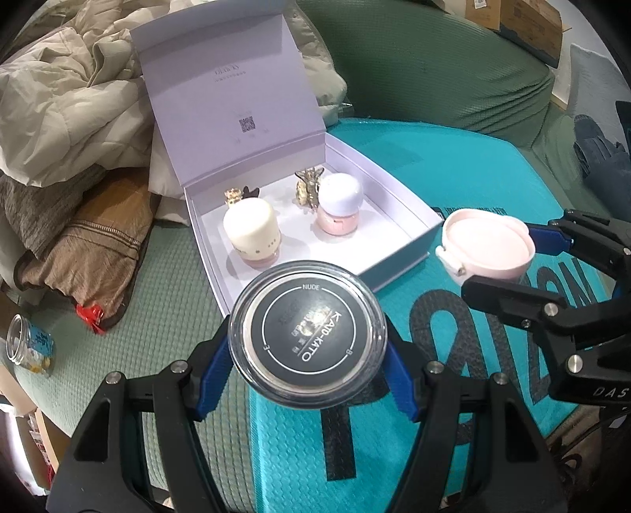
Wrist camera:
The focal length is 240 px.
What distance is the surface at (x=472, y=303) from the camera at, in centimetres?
Its depth is about 9.4cm.
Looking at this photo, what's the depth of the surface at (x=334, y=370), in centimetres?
About 8.0cm from the camera.
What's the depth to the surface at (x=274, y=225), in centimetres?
About 23.6cm.
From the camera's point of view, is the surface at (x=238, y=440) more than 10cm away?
yes
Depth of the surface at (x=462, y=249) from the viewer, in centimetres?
That's 10.0cm.
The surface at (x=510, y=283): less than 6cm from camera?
no
